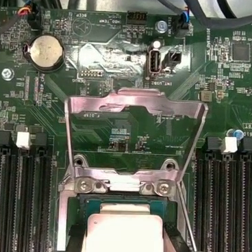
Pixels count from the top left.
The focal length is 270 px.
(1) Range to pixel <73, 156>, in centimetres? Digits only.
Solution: 16
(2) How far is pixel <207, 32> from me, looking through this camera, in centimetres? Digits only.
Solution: 18
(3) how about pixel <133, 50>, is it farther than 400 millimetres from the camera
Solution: nope
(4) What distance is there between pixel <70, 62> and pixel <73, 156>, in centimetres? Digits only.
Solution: 6
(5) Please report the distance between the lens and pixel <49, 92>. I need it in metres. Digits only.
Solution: 0.16
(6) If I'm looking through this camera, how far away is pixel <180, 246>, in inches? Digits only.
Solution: 5
